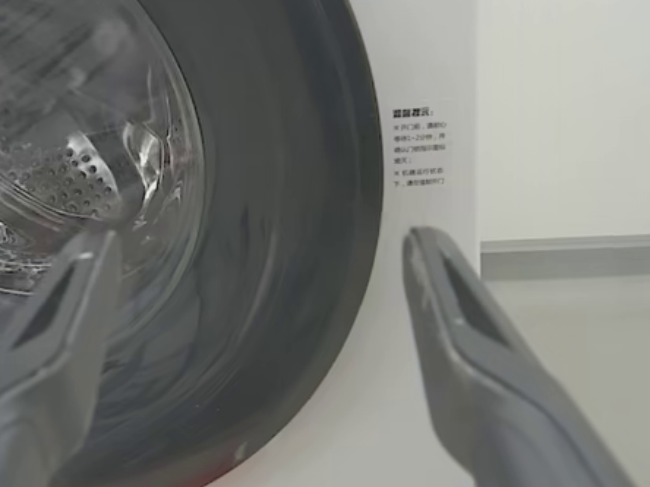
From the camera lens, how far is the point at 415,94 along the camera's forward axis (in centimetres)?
41.4

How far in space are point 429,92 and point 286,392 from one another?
0.660ft

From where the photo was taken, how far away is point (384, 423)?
0.51 m

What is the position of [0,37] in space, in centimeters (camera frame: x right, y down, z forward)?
(-19.0, -12.1, 41.1)

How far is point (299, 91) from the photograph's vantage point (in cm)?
38.0

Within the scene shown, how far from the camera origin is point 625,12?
952mm

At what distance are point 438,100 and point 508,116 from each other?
62.8cm

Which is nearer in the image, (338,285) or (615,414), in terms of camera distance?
(338,285)

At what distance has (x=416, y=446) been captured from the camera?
0.52 metres

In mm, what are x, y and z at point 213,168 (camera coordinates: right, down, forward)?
(-65, -43, 414)

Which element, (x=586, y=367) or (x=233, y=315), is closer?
(x=233, y=315)

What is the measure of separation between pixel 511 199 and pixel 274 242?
0.71 meters

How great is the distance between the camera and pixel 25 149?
0.45 meters

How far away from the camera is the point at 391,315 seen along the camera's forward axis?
47.0 centimetres

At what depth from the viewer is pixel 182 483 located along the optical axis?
47.8 centimetres

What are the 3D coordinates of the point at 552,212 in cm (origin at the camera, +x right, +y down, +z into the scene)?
(33.0, -4.5, 107.0)

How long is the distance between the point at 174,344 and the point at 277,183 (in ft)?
0.42

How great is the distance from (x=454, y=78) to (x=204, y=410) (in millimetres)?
254

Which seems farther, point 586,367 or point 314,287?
point 586,367

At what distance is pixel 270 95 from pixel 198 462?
24.4cm

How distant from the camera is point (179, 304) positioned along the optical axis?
0.45 meters
